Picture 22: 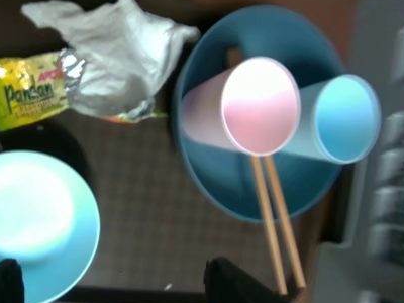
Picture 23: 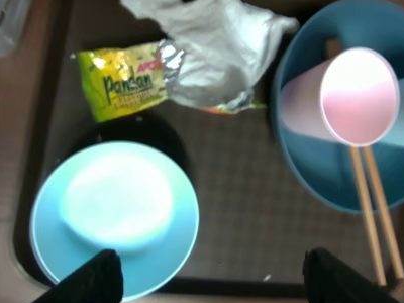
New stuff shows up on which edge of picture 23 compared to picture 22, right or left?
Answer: left
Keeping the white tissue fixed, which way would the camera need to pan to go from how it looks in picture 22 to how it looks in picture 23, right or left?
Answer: left
